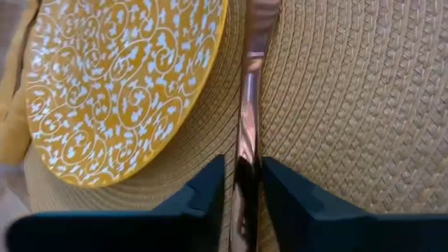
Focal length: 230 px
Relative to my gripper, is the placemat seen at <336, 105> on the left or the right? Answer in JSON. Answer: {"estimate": "right"}
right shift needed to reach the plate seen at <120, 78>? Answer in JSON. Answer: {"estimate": false}
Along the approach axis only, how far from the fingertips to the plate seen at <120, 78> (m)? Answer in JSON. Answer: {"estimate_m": 0.07}
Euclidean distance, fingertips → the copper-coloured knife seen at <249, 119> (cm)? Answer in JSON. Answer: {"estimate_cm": 2}
